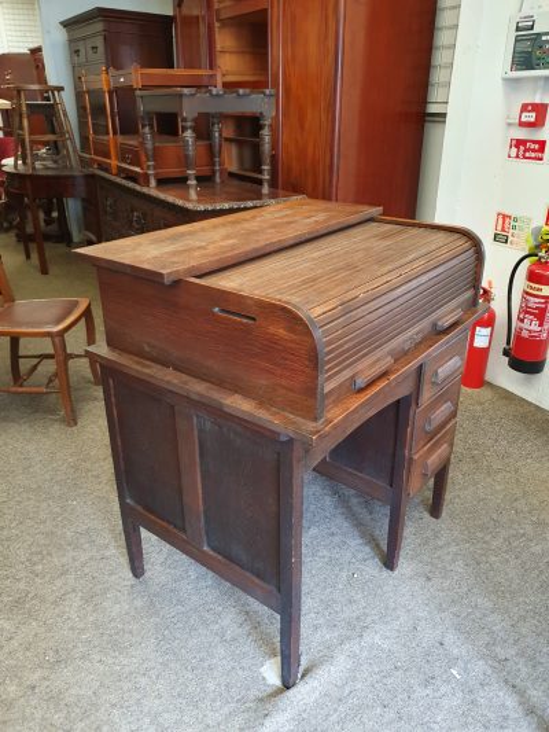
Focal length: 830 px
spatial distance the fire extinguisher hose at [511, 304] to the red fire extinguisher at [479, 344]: 0.22m
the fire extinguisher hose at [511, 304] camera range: 3.41m
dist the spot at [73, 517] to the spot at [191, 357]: 1.10m
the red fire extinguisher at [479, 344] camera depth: 3.51m
